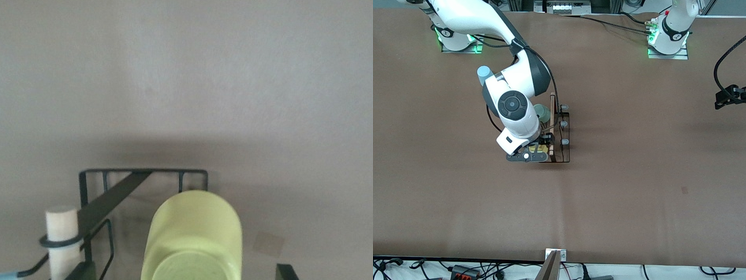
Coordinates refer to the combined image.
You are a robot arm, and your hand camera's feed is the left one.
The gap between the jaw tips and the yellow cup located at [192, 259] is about 7 mm.
